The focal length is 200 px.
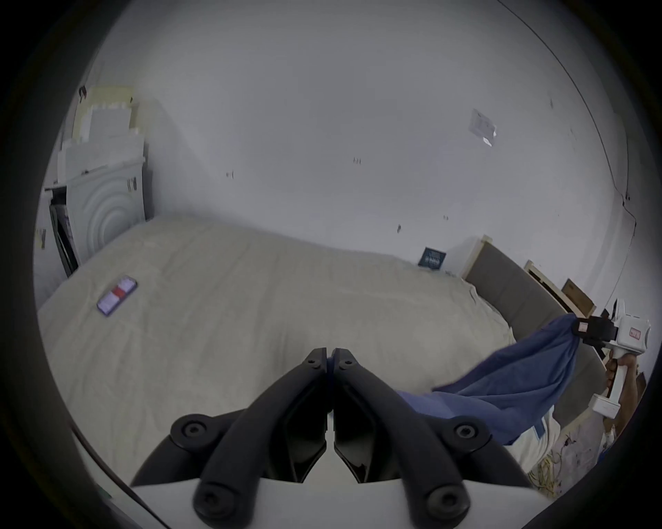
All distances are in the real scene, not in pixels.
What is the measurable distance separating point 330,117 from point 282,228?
2.113 feet

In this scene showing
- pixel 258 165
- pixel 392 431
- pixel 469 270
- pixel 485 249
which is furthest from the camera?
pixel 469 270

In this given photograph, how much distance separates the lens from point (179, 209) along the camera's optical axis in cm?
96.5

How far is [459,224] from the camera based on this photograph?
1058 millimetres

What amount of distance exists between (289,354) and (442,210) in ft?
3.60

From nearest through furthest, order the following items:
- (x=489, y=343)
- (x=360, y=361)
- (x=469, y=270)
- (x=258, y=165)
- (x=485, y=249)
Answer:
(x=360, y=361) < (x=489, y=343) < (x=258, y=165) < (x=485, y=249) < (x=469, y=270)

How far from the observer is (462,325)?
0.69 meters

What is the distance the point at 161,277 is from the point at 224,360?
0.39 metres

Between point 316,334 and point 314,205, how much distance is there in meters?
0.70

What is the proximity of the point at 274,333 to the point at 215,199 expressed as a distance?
2.941ft

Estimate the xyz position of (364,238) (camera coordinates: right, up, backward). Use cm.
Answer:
(18.9, 15.5, -110.3)

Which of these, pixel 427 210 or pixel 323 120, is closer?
pixel 323 120

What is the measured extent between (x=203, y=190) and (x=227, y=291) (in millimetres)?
756

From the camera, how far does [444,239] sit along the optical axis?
111.1cm

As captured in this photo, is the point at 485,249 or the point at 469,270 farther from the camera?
the point at 469,270

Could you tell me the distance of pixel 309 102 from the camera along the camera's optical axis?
72.6cm

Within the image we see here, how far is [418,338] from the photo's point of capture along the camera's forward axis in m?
0.59

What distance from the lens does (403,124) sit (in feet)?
2.56

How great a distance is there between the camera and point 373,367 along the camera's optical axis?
464 millimetres

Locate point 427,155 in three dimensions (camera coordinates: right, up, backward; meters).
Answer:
(0.511, 0.588, -0.857)

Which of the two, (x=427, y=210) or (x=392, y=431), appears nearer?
(x=392, y=431)

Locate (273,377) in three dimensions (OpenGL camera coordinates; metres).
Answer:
(-0.130, -0.251, -0.378)

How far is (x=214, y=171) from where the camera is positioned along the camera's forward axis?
87.5 centimetres
